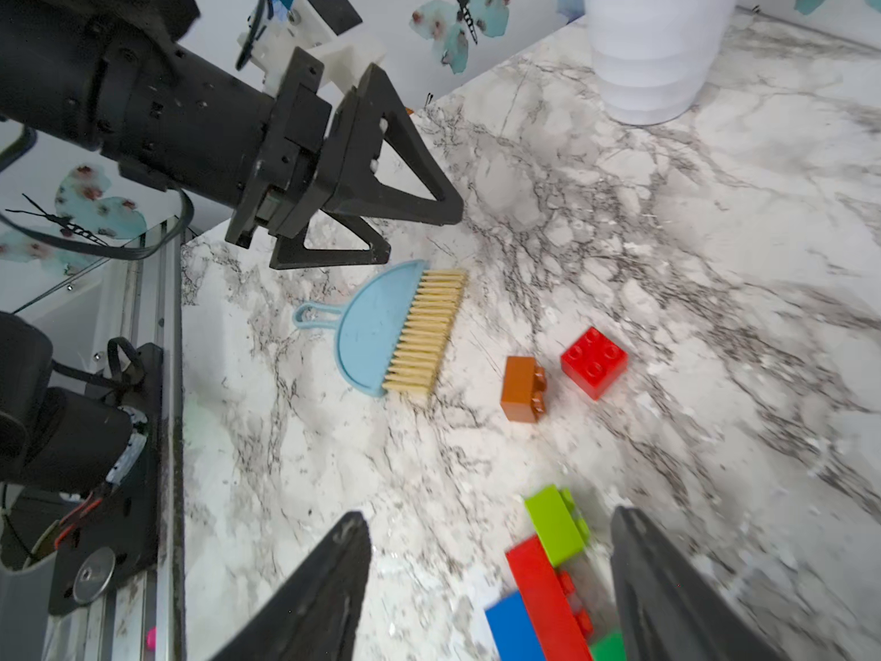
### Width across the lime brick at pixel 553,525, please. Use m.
0.021 m

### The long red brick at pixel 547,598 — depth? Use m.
0.183 m

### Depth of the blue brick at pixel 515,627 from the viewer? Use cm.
18.0 cm

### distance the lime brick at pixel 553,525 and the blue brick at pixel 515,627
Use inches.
1.8 in

